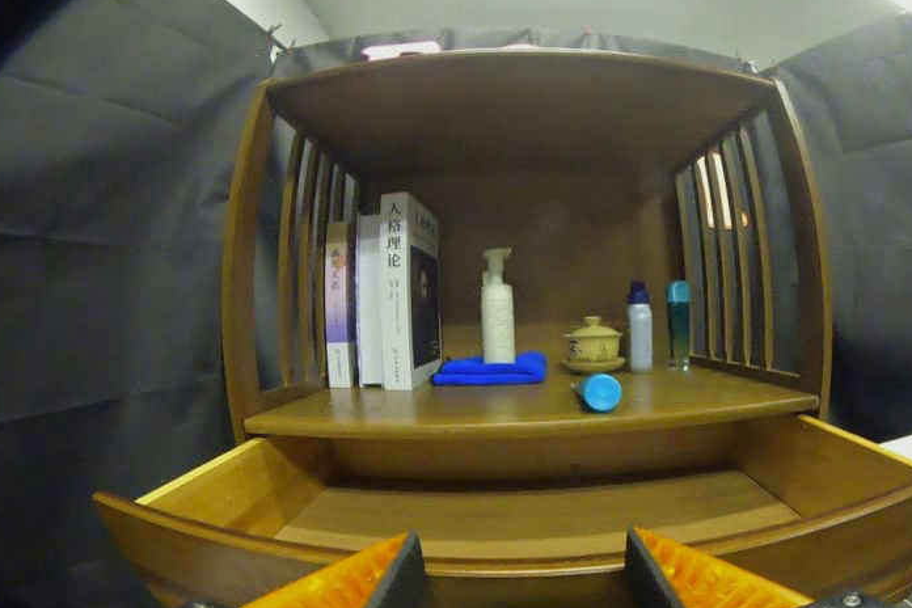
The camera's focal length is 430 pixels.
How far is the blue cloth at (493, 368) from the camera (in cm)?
51.0
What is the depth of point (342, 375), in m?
0.49
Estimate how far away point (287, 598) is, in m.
0.09
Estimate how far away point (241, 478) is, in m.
0.27
